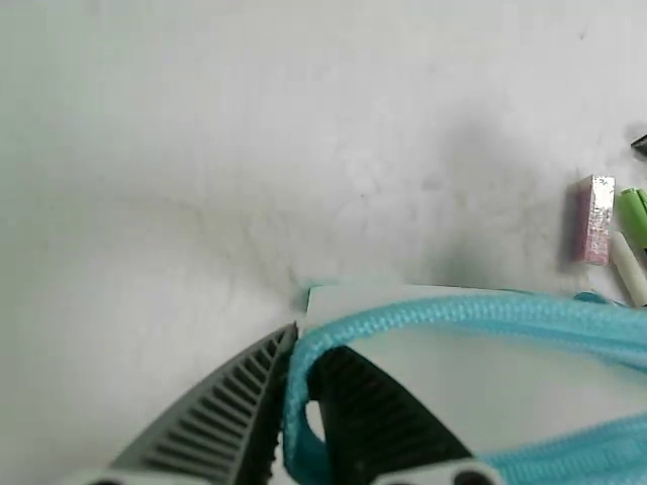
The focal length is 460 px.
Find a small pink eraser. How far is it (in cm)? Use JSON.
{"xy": [593, 192], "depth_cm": 30.3}
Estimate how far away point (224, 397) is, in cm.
10.1
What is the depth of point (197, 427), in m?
0.090
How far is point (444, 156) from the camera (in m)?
0.304
